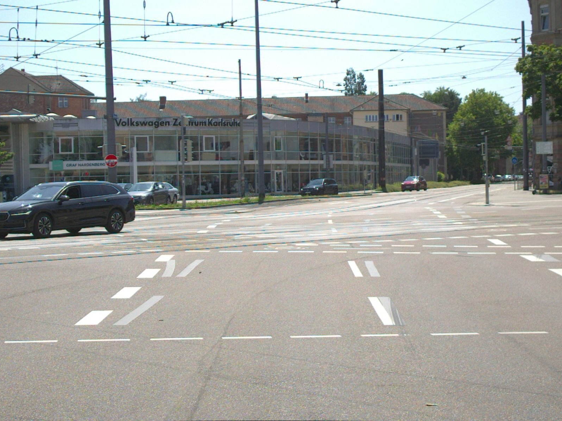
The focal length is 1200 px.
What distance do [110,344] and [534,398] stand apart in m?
4.59

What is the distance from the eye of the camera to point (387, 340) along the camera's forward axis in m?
11.9

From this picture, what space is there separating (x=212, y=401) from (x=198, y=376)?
123cm

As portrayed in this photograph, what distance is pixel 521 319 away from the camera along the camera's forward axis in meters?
13.8

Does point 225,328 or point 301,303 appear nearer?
point 225,328

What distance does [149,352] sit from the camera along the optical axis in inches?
435

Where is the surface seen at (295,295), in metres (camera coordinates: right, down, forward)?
(0.19, 1.15, 16.27)

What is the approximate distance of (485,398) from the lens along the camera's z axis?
8.61 m

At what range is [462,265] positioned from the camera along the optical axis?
2107 centimetres

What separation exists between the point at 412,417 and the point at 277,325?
5.14 meters

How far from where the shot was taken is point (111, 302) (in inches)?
608

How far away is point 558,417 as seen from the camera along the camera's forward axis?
7.96 meters

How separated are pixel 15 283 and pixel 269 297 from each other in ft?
14.1

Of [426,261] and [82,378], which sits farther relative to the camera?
[426,261]

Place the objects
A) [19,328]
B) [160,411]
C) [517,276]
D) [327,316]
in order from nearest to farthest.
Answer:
1. [160,411]
2. [19,328]
3. [327,316]
4. [517,276]

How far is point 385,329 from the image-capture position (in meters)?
12.8

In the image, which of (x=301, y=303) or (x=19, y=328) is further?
(x=301, y=303)

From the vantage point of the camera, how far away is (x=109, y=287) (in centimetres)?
1744

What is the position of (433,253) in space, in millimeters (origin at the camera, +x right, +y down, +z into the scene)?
(2997, 842, 23692)

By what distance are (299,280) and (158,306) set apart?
12.1 ft

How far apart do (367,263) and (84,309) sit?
7.78m

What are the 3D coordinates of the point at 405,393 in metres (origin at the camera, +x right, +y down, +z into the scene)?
(0.90, 1.32, 8.72)

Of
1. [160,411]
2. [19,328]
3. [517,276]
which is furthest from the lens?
[517,276]
